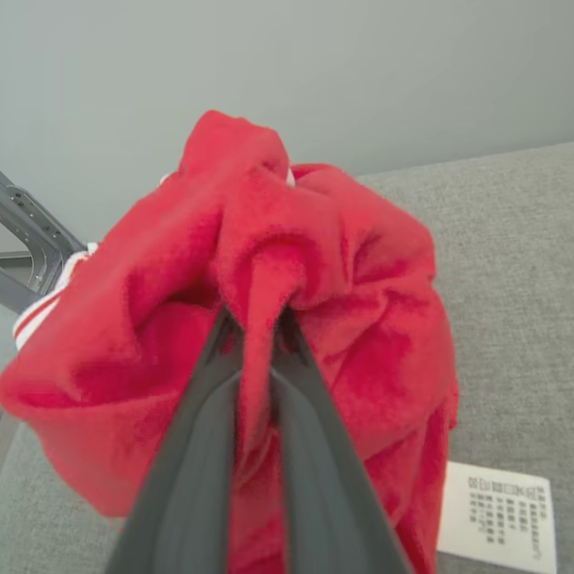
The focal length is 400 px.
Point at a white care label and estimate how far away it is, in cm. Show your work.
Pixel: (498, 515)
Edges: (494, 564), (510, 472)
Span in the image = sqrt((510 - 494)^2 + (564 - 472)^2) = 93 px
Actual span ≈ 2.6 cm
Depth = focal length * actual span / span in the image = 400 * 2.6 / 93 = 11.2 cm
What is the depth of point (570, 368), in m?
0.131
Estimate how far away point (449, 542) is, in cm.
11.6
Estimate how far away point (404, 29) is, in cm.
37.7
